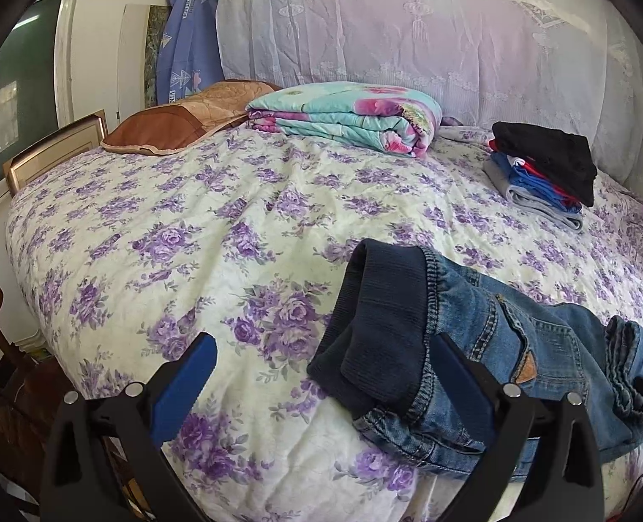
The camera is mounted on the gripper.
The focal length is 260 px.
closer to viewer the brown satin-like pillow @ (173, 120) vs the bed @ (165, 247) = bed
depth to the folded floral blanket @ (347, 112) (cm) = 49
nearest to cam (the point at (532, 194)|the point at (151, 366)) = point at (151, 366)
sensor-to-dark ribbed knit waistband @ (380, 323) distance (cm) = 13
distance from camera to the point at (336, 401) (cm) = 13
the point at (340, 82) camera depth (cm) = 71
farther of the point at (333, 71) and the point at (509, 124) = point at (333, 71)
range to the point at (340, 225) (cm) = 26
